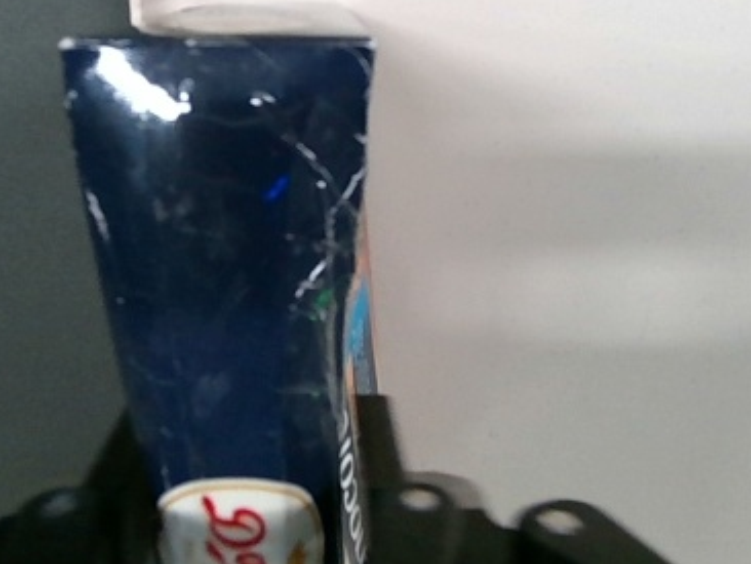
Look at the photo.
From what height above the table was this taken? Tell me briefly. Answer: It's 9.0 inches up.
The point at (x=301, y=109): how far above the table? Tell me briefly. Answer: Its height is 4.9 inches.
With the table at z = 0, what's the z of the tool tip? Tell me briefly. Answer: The drop is 3.2 inches.
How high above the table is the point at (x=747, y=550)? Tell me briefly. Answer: Its height is 0.0 inches.
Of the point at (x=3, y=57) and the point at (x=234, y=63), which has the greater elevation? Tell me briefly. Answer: It's the point at (x=234, y=63).
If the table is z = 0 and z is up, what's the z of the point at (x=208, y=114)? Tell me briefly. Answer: It's 5.0 inches up.
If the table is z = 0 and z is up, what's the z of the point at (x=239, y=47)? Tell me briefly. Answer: Its height is 5.0 inches.
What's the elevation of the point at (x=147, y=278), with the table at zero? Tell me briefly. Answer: It's 5.0 inches up.
